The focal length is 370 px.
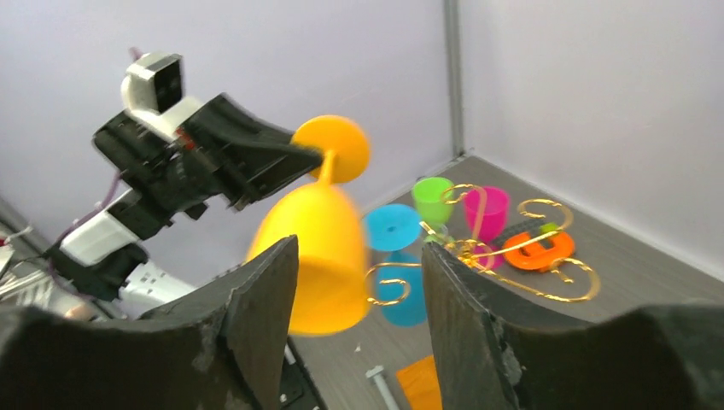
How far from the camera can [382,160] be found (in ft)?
3.445

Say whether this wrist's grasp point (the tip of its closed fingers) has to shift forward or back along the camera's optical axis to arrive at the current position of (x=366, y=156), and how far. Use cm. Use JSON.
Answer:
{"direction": "forward", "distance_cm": 19.4}

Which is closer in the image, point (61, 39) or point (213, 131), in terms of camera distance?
point (213, 131)

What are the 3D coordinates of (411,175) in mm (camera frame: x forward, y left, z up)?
(1141, -147, 95)

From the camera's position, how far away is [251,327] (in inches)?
3.60

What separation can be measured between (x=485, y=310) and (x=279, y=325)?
0.235ft

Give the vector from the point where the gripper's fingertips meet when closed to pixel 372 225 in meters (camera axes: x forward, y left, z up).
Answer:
(0.308, -0.014, -0.006)

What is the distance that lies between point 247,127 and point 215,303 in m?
0.292

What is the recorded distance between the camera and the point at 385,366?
0.675 meters

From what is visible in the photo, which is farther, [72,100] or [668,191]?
[668,191]

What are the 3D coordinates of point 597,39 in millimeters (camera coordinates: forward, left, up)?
(678, -433, 309)

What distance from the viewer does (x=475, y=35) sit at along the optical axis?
2.990 feet

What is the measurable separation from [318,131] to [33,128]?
586 mm

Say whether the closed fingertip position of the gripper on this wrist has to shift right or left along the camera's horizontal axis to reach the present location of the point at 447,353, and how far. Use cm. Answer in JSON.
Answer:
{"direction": "right", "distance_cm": 2.6}

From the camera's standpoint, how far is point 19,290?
3.412 ft

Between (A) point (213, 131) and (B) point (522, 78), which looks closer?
(A) point (213, 131)

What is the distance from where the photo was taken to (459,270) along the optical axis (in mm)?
107

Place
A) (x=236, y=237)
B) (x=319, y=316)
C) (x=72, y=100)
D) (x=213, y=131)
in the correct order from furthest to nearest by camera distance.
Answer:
(x=236, y=237) > (x=72, y=100) > (x=213, y=131) > (x=319, y=316)

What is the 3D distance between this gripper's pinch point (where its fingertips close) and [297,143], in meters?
0.215

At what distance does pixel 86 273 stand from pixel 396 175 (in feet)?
2.560

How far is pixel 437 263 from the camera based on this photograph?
0.382ft

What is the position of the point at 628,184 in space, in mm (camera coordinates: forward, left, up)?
(756, -547, 46)

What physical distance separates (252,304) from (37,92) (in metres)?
0.739

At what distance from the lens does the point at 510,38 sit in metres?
0.833

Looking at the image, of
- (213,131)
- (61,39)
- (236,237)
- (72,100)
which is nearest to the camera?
(213,131)

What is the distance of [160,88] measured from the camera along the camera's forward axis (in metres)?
0.317

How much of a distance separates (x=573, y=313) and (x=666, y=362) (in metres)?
0.758
